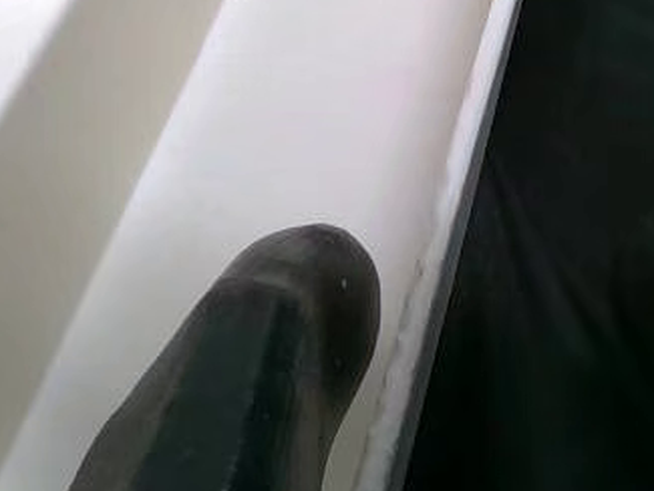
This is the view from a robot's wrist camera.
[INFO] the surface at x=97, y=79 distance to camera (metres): 0.135
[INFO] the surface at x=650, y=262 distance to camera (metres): 0.085
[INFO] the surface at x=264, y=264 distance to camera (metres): 0.083
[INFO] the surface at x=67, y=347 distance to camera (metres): 0.133
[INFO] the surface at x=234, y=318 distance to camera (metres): 0.074
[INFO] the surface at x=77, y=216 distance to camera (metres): 0.134
